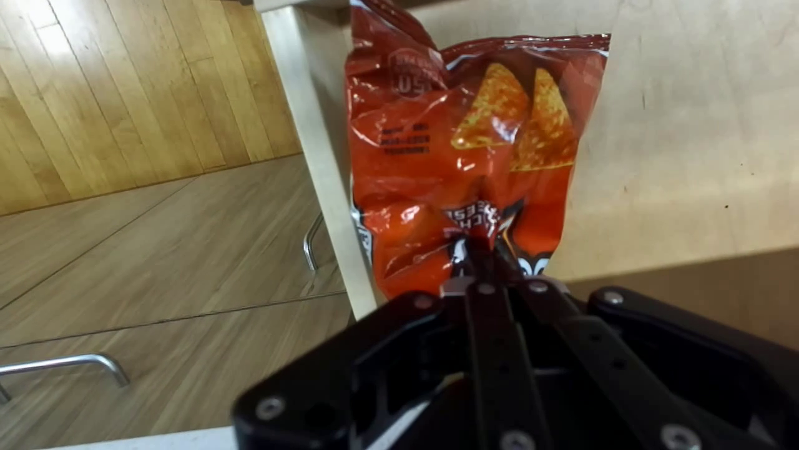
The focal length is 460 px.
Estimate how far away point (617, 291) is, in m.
0.124
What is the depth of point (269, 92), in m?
0.963
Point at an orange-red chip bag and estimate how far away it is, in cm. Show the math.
Position in the image: (470, 111)
Opposite edges: (349, 142), (569, 177)
Apparent size = sqrt((569 - 349)**2 + (177 - 142)**2) = 223 px
True size ~ 7.5 cm
Depth = focal length * true size / apparent size = 460 * 7.5 / 223 = 15.5 cm
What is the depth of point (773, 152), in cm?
26.8
